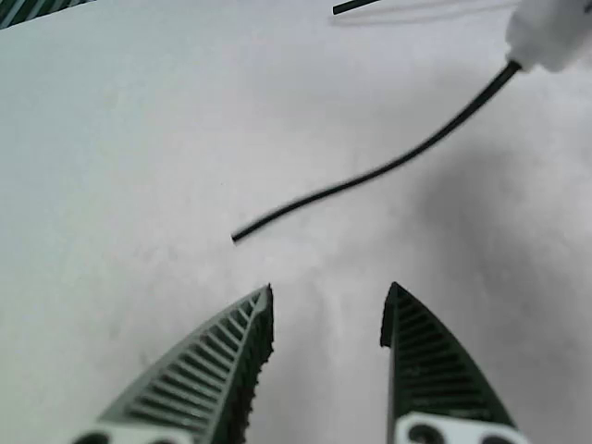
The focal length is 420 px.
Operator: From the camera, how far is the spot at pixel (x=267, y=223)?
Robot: About 7.5in.
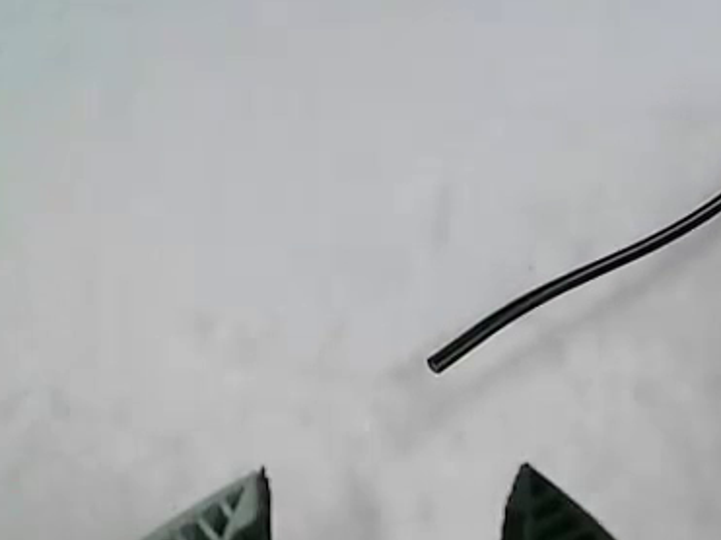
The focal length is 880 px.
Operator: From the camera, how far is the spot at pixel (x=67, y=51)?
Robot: About 9.6in.
